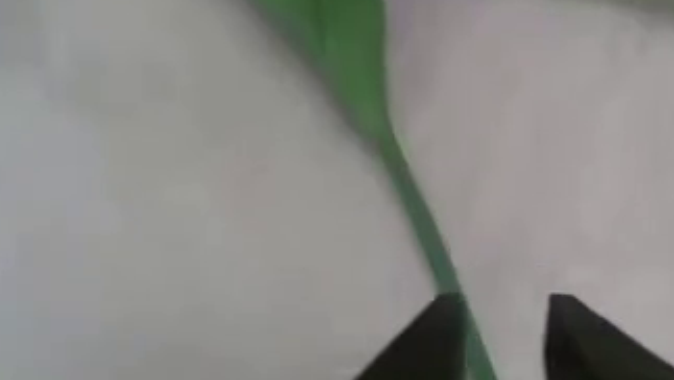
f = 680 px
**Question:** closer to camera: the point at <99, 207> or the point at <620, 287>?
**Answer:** point at <620, 287>

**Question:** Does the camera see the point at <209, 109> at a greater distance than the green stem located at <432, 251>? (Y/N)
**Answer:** Y

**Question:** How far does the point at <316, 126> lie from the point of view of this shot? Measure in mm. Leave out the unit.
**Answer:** 167

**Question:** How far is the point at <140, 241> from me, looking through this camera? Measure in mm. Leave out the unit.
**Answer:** 161

